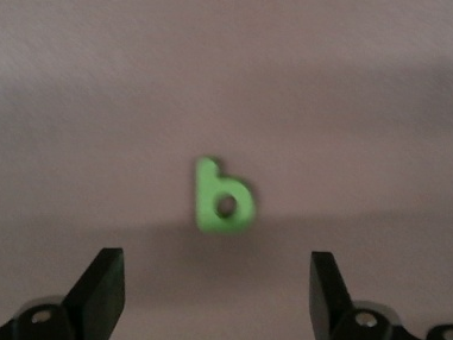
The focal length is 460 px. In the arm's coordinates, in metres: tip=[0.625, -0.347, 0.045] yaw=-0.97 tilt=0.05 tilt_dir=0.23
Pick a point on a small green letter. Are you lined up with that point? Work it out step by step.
Small green letter: at (215, 188)
Spot straight below the gripper: (221, 239)
Offset right in the picture: about -0.002 m
Offset up in the picture: about 0.026 m
Picture right, in the arm's axes = (cos(yaw), sin(yaw)) = (cos(-0.97), sin(-0.97)) = (0.565, -0.825)
Picture up, in the arm's axes = (-sin(yaw), cos(yaw)) = (0.825, 0.565)
Move = offset right * picture right + offset up * picture up = -0.002 * (0.565, -0.825) + 0.026 * (0.825, 0.565) = (0.020, 0.016) m
New position = tip + move = (0.625, -0.347) + (0.020, 0.016) = (0.645, -0.331) m
Distance to move = sqrt(0.020^2 + 0.016^2) = 0.026 m
Lined up (within 0.02 m)? 0.026 >= 0.02, so no
